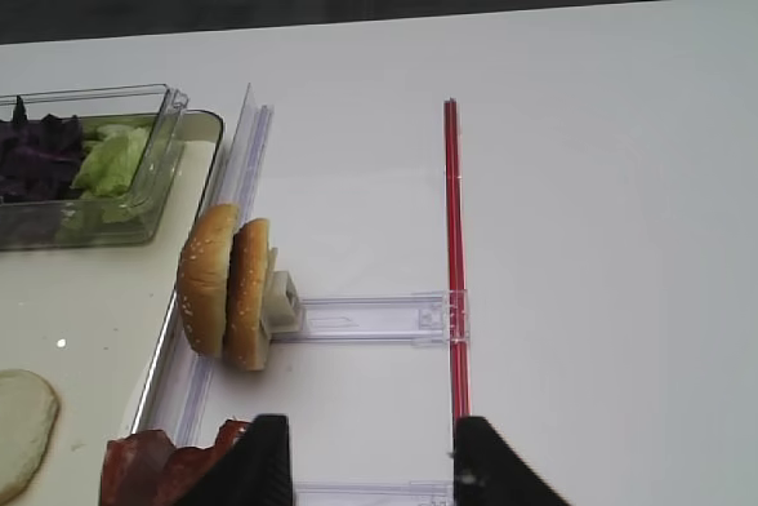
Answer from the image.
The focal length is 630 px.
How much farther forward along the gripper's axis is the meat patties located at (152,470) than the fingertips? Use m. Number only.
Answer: 0.149
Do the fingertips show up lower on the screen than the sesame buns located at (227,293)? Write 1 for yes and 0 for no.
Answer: 1
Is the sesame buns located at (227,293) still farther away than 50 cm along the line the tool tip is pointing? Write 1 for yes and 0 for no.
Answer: 0
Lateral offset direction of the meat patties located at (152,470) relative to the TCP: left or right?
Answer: left
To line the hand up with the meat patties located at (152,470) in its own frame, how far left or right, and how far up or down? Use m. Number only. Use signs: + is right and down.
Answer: (-0.106, 0.126)
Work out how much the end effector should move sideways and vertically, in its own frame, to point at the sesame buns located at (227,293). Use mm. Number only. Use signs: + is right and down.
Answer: (-79, 61)
